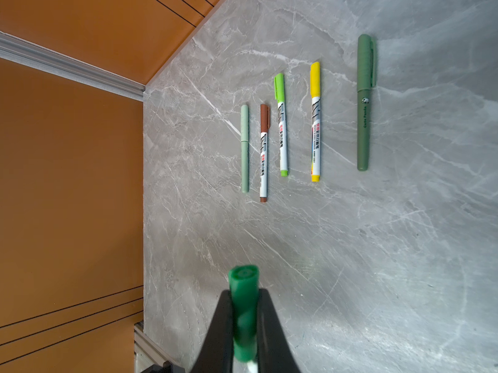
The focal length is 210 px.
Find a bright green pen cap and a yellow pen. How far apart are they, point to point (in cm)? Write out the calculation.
Bright green pen cap: pixel (278, 79), depth: about 30.8 cm
Yellow pen: pixel (316, 86), depth: about 26.8 cm
Difference in the image plane: about 4.9 cm
Depth difference = 30.8 - 26.8 = 4.0 cm
Distance = sqrt(difference in the image plane^2 + depth difference^2) = sqrt(4.9^2 + 4.0^2) = 6.3 cm
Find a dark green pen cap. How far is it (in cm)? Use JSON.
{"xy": [365, 55], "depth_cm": 22.7}
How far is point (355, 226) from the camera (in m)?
0.23
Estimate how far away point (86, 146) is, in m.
0.62
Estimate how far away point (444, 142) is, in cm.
18.7
